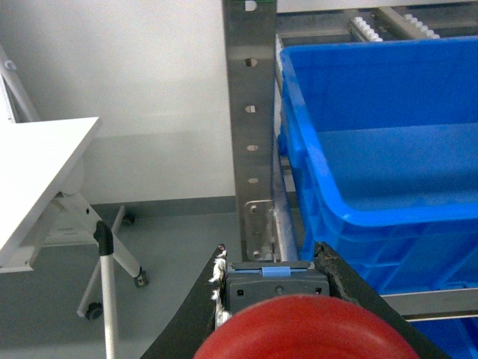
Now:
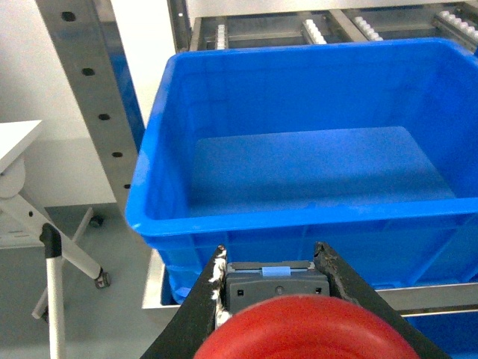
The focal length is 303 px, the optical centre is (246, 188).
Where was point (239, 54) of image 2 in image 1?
[348, 49]
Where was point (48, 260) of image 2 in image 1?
[102, 258]
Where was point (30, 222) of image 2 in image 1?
[87, 220]
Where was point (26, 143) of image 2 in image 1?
[87, 139]
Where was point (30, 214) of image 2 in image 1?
[87, 211]
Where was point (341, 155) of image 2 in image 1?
[436, 150]
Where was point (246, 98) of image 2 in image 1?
[345, 93]
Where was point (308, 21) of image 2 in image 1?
[357, 18]
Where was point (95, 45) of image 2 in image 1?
[265, 36]
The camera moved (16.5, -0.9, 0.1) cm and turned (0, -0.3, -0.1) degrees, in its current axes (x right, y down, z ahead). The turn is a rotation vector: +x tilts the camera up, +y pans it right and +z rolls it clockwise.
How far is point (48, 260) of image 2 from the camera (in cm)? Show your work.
Same point in image 1: (102, 258)
Lens distortion: small
Corrected for the turn = (102, 258) rotated by (0, 0.3, 0.1) degrees = (104, 258)
Shift in x = 104 − 48 = 56 px
Pixels from centre = 104 − 246 = -142 px
Depth = (focal length × move right − pixels from centre × move ahead) / shift = (303 × 16.5 − (-142) × 0.1) / 56 = (4999.5 − (-14.2)) / 56 = 5013.7 / 56 = 89.5 cm
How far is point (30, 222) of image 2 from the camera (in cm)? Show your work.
Same point in image 1: (87, 220)
Lens distortion: small
Corrected for the turn = (87, 220) rotated by (0, 0.3, 0.1) degrees = (89, 220)
Shift in x = 89 − 30 = 59 px
Pixels from centre = 89 − 246 = -157 px
Depth = (focal length × move right − pixels from centre × move ahead) / shift = (303 × 16.5 − (-157) × 0.1) / 59 = (4999.5 − (-15.7)) / 59 = 5015.2 / 59 = 85.0 cm
